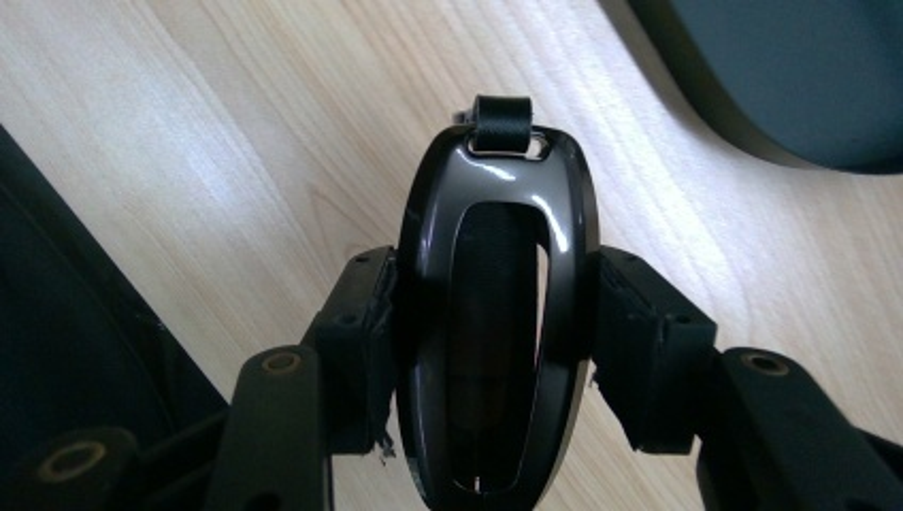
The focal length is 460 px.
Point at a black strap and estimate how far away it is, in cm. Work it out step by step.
Location: (499, 116)
Endpoints: (495, 96), (495, 150)
Apparent size = 150 - 96 = 54 px
Physical size ≈ 1.0 cm
Distance from the camera = focal length × physical size / apparent size = 460 × 1.0 / 54 = 8.5 cm
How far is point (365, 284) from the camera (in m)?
0.087
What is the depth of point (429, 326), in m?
0.094
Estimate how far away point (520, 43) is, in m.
0.189
